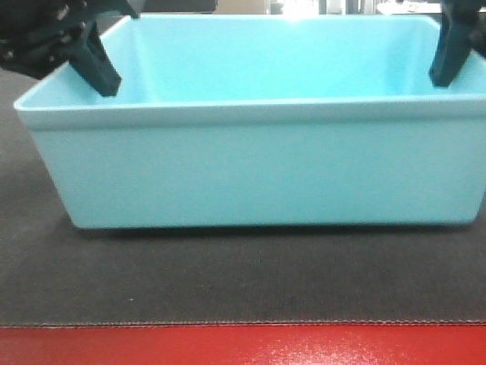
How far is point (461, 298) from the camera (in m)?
0.269
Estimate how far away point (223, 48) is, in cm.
49.1
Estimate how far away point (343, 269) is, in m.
0.301
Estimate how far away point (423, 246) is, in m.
0.323
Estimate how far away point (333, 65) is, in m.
0.500
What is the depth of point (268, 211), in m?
0.324
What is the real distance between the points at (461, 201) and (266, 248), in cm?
14.3
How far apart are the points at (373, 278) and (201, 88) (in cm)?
31.6
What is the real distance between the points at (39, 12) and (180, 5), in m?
0.829
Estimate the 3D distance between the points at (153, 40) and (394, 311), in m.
0.384
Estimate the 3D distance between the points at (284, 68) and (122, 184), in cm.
25.4
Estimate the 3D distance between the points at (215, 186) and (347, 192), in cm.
9.2
